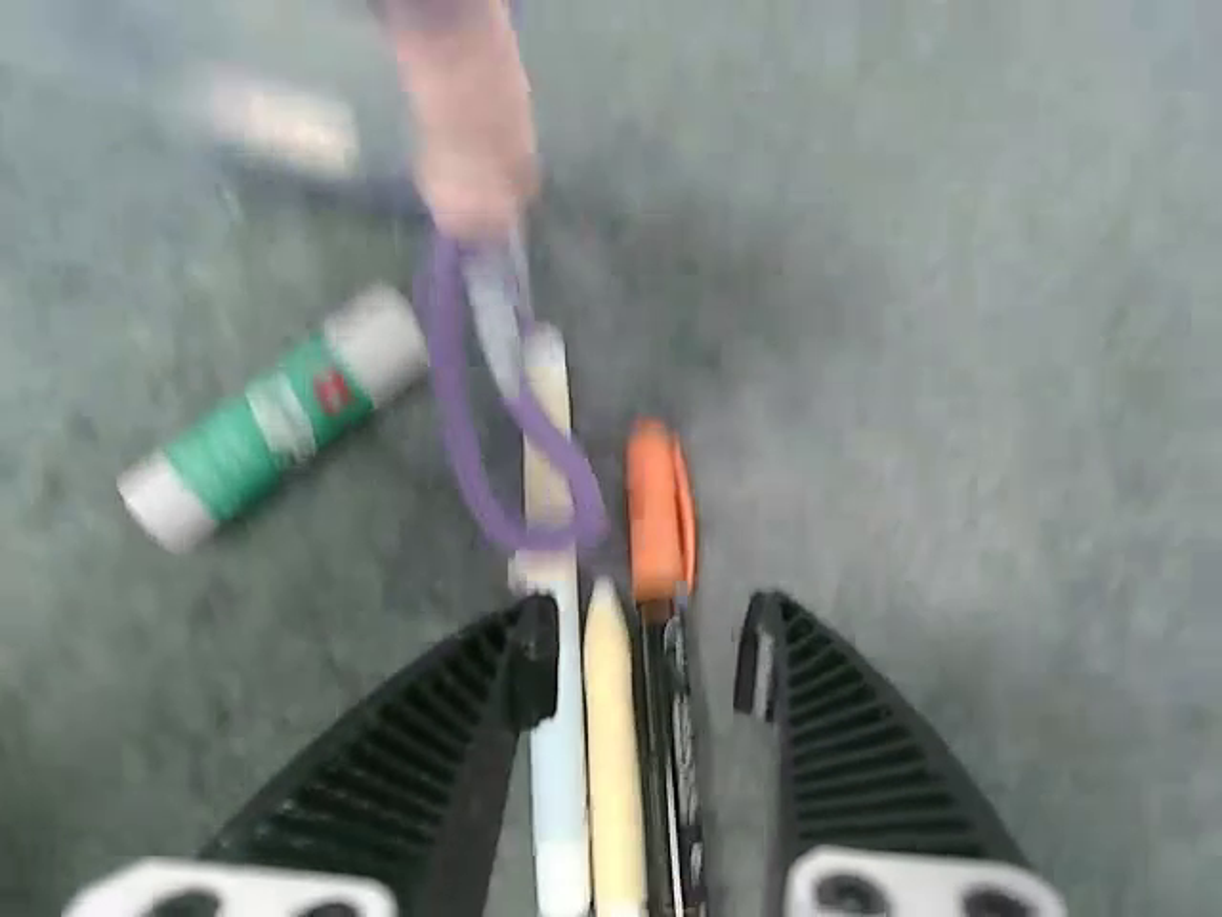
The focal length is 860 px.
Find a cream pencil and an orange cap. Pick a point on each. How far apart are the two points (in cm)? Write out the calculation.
Cream pencil: pixel (610, 725), depth ≈ 19.3 cm
Orange cap: pixel (659, 507), depth ≈ 21.2 cm
Gap across the image ≈ 4.9 cm
Depth gap = 21.2 - 19.3 = 1.9 cm
Total distance = √(gap across the image² + depth gap²) = √(4.9² + 1.9²) = 5.3 cm
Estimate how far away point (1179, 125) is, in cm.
28.5
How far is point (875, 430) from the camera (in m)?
0.23
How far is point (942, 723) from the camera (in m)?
0.20
